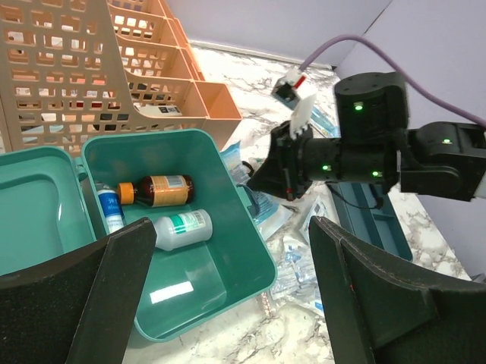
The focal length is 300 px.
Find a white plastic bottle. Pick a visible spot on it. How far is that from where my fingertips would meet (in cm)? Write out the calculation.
Where the fingertips would meet: pixel (231, 223), depth ≈ 14.9 cm
White plastic bottle: pixel (179, 230), depth ≈ 38.4 cm
Ahead = object depth − fingertip depth = 38.4 − 14.9 = 23.5 cm
Right of the fingertips ≈ -7.8 cm
Down from the fingertips ≈ 3.9 cm
Distance = √(ahead² + right² + down²) = √(23.5² + (-7.8)² + 3.9²) = 25.1 cm
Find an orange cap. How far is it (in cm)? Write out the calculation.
Location: (125, 192)
Edges: (125, 183), (125, 204)
Size in pixels = 204 − 183 = 21 px
Actual size ≈ 2.8 cm
Depth = focal length × actual size ÷ size in pixels = 300 × 2.8 ÷ 21 = 40.0 cm
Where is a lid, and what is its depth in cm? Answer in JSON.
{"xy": [44, 220], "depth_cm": 27.8}
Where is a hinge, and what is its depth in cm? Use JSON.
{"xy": [78, 161], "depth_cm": 28.4}
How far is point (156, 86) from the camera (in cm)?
47.4
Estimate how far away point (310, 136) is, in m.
0.40
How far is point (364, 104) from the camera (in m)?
0.29
